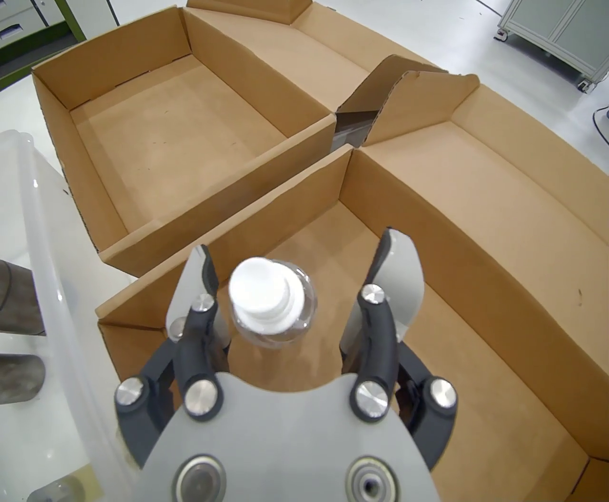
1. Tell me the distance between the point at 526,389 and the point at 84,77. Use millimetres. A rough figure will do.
Approx. 592 mm.
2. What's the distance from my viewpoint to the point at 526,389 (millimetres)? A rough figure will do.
Approx. 163 mm.
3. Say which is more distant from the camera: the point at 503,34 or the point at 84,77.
The point at 503,34.
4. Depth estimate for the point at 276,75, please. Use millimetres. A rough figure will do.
Approx. 222 mm.
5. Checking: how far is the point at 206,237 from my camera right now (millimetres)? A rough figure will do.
Approx. 148 mm.
